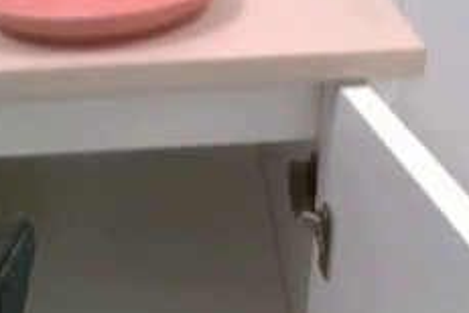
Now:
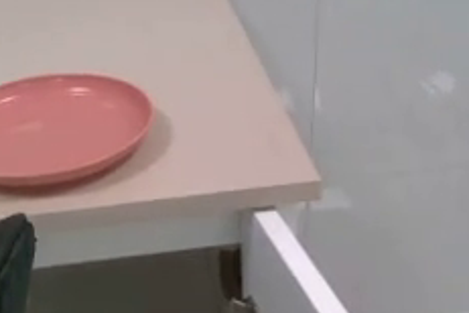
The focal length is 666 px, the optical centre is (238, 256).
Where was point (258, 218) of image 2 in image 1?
[346, 94]
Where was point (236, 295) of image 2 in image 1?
[307, 207]
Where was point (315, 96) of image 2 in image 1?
hidden
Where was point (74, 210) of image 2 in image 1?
[125, 64]
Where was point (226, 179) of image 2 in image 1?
[310, 43]
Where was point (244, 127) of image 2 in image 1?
out of view
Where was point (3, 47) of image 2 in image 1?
out of view
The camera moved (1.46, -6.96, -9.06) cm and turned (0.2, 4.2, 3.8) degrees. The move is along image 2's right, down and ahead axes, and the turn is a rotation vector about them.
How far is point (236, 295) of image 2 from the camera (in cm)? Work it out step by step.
Match in image 1: (307, 207)
Lens distortion: small
Without the rotation = (307, 207) rotated by (-0.2, -4.2, -3.8) degrees = (255, 207)
Parallax in y = 207 - 295 = -88 px
Pixels from centre = 207 - 256 = -49 px
Depth = (focal length * move down - pixels from centre * move ahead) / parallax = (666 * (-6.96) - (-49) * (-9.06)) / (-88) = (-4635.36 - 443.94) / (-88) = -5079.3 / (-88) = 57.7 cm
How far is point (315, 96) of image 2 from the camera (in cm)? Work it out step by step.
Match in image 1: hidden, so can't triangulate
Depth: about 111.6 cm
